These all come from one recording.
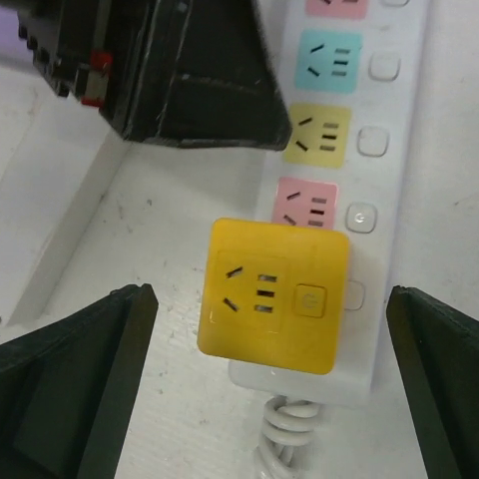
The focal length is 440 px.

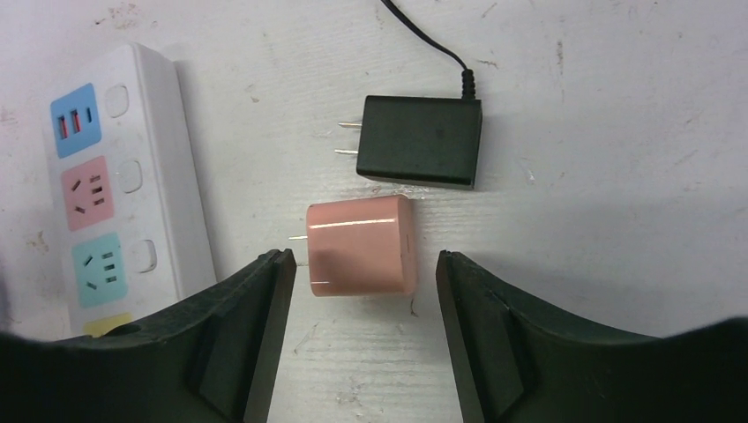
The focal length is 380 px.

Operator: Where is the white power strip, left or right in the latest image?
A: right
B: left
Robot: B
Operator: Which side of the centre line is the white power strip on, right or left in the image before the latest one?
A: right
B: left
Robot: A
